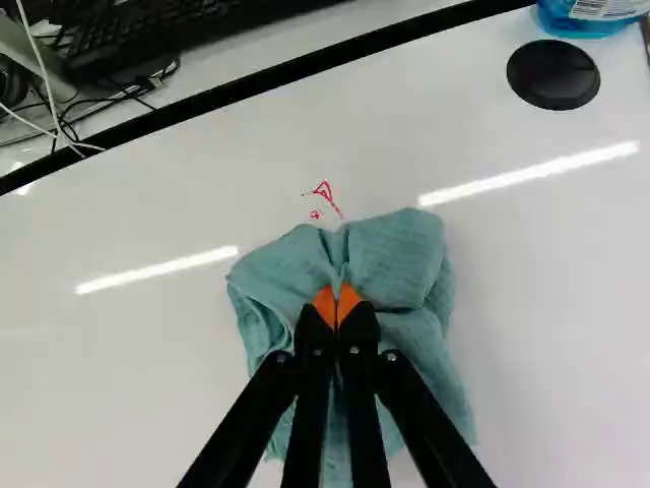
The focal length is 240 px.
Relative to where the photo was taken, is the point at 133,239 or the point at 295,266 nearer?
the point at 295,266

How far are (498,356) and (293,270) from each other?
0.181 m

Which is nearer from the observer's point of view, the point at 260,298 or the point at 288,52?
the point at 260,298

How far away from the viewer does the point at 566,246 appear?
0.207 metres

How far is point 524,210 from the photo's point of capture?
8.59 inches

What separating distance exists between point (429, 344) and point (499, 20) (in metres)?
0.361

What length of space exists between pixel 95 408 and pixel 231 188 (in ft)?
0.868

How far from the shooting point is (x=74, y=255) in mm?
284

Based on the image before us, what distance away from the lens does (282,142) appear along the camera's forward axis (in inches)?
10.73

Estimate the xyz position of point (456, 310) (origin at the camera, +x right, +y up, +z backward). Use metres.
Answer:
(0.106, -0.049, -0.209)

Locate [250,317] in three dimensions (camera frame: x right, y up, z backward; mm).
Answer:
(-69, -53, -201)

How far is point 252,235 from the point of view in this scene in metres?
0.254

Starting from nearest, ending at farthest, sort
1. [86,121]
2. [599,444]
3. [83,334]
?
[599,444]
[83,334]
[86,121]

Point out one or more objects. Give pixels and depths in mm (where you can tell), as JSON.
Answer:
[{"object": "black disc", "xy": [553, 74], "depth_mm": 238}, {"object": "keyboard", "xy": [153, 36], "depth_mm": 289}, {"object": "towel", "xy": [391, 254]}]

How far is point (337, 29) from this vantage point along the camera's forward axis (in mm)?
287

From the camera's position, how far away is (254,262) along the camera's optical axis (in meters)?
0.197

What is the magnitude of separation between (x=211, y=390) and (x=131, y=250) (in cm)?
18.1

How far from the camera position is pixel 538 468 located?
0.177 meters
